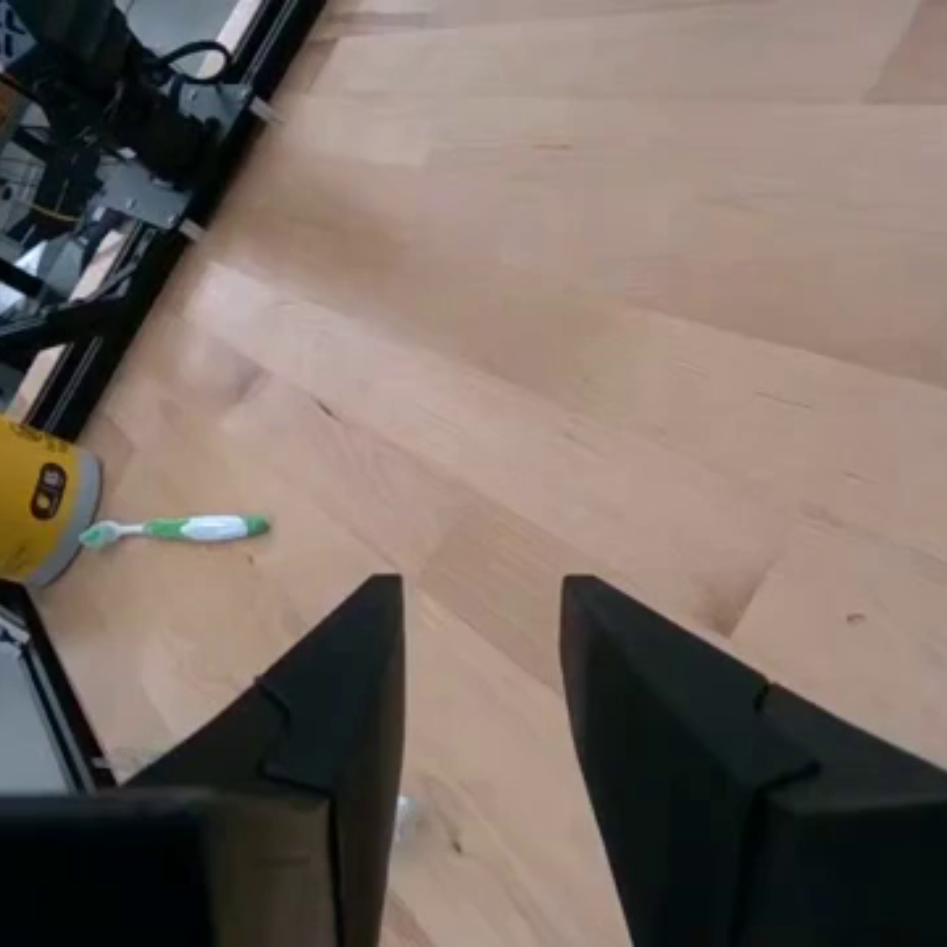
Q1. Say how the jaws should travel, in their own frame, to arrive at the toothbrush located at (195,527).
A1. 5.3 in left, 5.8 in down, 13.6 in forward.

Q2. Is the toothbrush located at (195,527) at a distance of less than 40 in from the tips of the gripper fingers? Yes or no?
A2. Yes.

